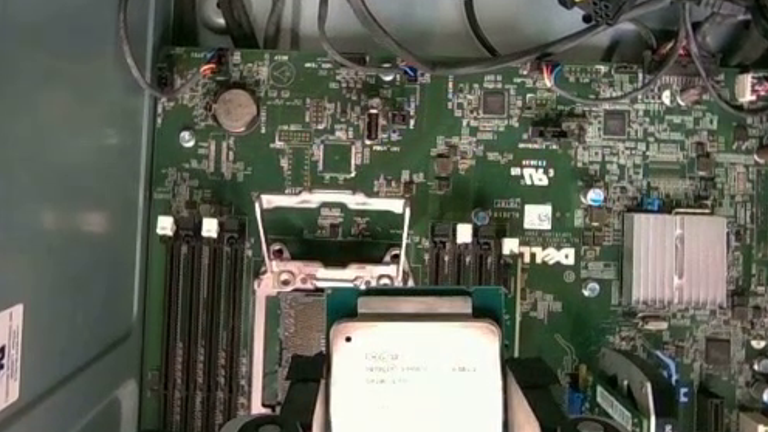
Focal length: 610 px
**Question:** Suppose the finned heatsink gets nudged to the left in the picture; would it end up more centred?
**Answer:** yes

**Question:** Scanning the photo from the right edge inward, does the cpu show up later than the finned heatsink?
**Answer:** yes

**Question:** If a depth map placed the finned heatsink at the distance where the cpu really is, would the mapped distance for the finned heatsink be too low or too high?
**Answer:** too low

**Question:** A gripper starting at the camera moves straight at a fixed speed. Which of the cpu or the finned heatsink takes more time to reach?
**Answer:** the finned heatsink

